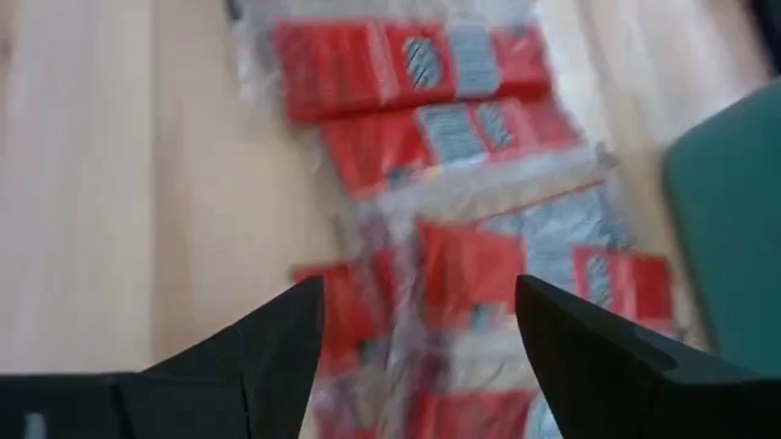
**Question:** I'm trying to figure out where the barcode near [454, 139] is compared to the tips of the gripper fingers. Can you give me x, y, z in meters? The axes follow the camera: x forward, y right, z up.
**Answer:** [0.089, 0.023, 0.060]

